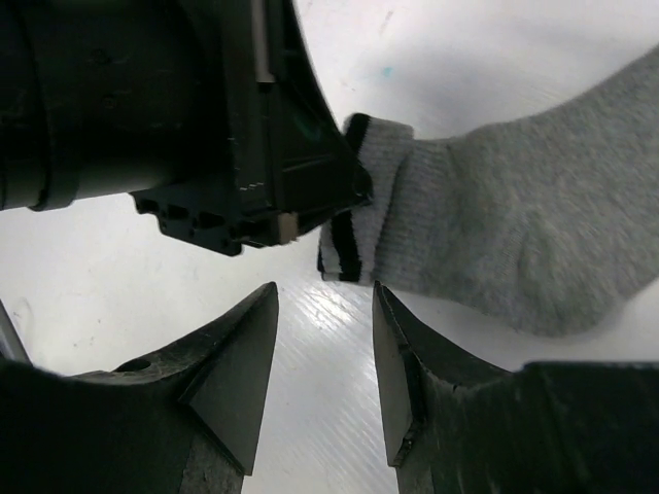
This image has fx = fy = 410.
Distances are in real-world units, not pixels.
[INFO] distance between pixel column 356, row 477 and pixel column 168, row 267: 7.6 in
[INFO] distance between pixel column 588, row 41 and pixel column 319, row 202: 5.6 in
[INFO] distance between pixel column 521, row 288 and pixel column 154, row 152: 6.0 in
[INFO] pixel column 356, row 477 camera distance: 7.9 in
